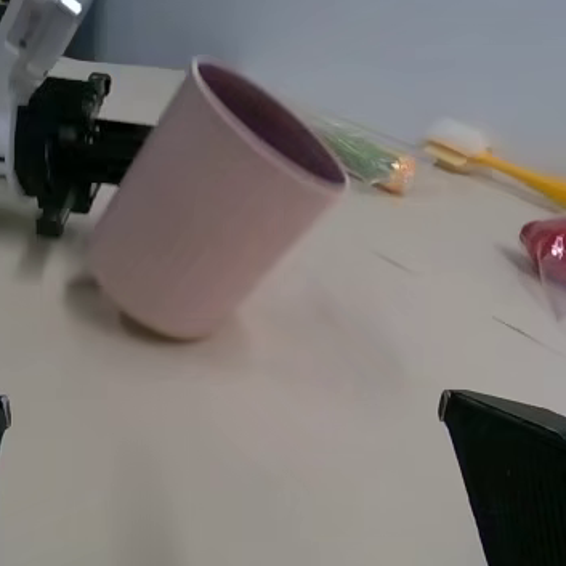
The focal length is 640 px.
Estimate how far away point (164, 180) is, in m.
0.250
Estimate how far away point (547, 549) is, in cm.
7.4
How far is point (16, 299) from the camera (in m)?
0.288
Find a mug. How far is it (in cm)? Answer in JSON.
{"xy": [201, 202], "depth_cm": 24.5}
